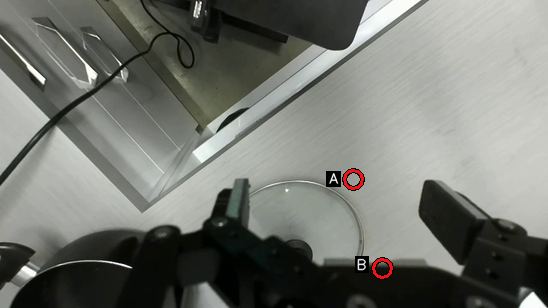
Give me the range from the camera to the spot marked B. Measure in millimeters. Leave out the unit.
97
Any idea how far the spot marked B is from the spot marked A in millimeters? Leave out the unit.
433
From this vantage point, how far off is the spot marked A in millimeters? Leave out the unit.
520
